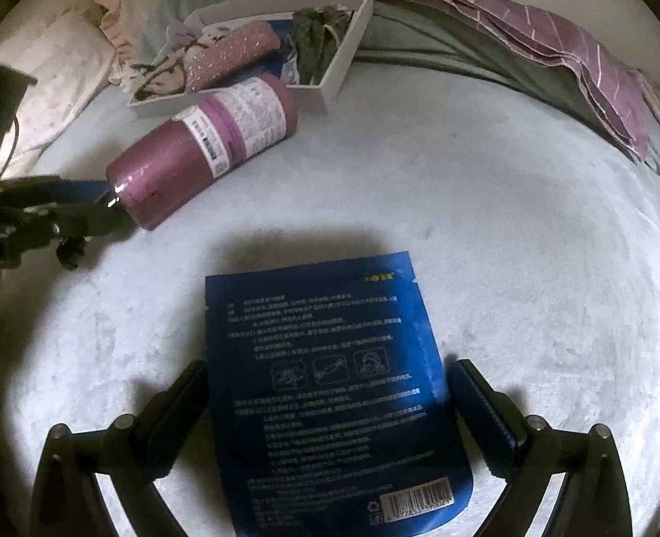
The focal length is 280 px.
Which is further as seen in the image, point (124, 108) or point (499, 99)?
point (124, 108)

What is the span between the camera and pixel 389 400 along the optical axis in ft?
0.29

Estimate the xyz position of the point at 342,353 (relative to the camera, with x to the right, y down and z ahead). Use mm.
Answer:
(5, 31, 100)

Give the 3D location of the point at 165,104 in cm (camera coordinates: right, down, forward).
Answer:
(-18.0, -18.3, 23.0)

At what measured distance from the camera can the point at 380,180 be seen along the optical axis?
16.0 centimetres

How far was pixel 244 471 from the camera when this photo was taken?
0.242ft

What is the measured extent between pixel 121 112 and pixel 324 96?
352 millimetres

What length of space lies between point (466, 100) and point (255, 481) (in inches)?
13.11

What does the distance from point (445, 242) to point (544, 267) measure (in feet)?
0.21

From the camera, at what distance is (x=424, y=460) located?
0.07 meters

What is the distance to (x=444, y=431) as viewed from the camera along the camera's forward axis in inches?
3.22

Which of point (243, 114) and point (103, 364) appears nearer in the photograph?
point (103, 364)

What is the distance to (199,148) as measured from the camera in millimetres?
140

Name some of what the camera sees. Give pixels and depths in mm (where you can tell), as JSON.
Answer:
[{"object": "flat blue pouch", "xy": [333, 393], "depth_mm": 91}, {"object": "purple striped cloth", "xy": [583, 42]}, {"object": "tray", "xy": [351, 51], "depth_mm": 217}, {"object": "bottle", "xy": [205, 147], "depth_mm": 142}]

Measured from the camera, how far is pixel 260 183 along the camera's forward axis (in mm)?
165

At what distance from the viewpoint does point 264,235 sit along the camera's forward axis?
0.14 m

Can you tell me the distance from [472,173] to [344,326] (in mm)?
137
